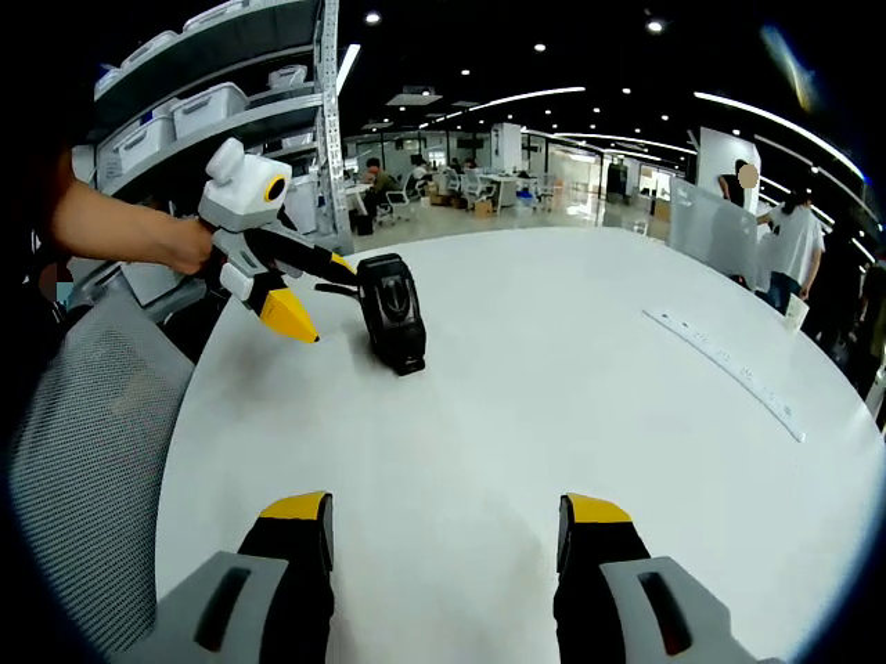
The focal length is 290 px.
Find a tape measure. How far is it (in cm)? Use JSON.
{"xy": [392, 311], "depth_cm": 23.9}
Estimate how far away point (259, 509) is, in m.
0.143
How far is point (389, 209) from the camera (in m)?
4.242
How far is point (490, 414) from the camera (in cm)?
20.9
